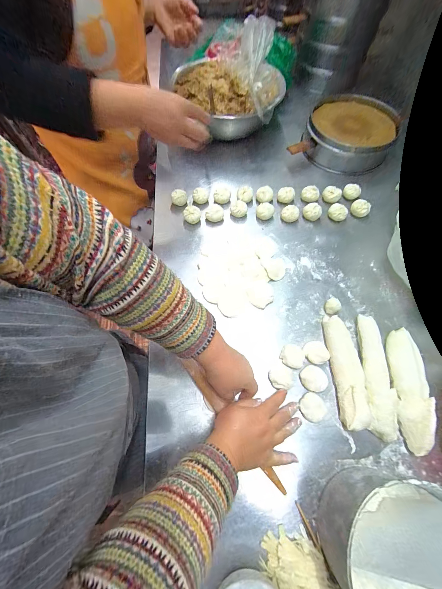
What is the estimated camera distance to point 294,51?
2.310ft

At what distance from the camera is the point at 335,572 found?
311 mm

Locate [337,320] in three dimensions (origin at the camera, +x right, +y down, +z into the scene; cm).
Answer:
(21.9, 4.8, 44.1)

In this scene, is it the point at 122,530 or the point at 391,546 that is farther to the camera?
the point at 391,546

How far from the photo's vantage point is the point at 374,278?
51.2 centimetres

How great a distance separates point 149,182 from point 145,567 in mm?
854

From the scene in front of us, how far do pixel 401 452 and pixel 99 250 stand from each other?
530mm

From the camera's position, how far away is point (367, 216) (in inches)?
22.74

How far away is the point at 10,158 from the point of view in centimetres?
15.2

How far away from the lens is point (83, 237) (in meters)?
0.201

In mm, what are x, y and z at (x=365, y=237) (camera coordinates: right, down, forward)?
(342, -135, 556)

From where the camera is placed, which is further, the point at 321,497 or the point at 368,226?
the point at 368,226

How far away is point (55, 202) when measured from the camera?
171 mm

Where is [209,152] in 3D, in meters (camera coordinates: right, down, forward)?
(-0.033, -0.419, 0.681)

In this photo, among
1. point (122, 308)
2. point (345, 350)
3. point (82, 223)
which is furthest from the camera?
point (345, 350)

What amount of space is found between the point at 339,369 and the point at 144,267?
1.216ft

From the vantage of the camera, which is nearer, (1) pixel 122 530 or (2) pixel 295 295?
(1) pixel 122 530

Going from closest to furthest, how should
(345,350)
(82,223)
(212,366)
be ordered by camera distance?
(82,223)
(212,366)
(345,350)

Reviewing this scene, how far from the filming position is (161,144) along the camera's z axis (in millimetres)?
648

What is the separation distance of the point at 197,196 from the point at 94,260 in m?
0.433

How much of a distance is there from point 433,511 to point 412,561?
0.068 m

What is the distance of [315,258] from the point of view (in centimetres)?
53.4

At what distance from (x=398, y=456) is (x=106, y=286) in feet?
1.652
